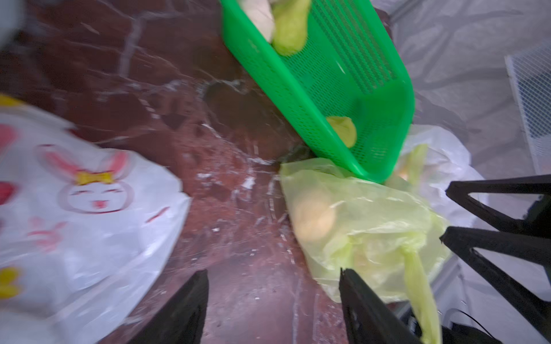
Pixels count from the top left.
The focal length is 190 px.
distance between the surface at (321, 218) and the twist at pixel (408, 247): 12.5 cm
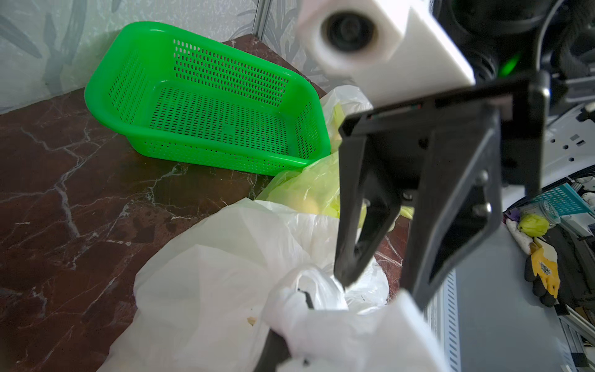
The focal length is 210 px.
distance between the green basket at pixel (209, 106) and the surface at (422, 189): 48.0 cm
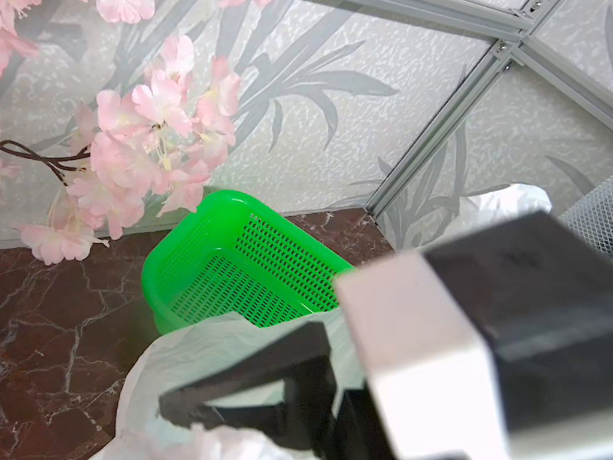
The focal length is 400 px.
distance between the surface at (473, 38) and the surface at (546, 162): 22.8 cm
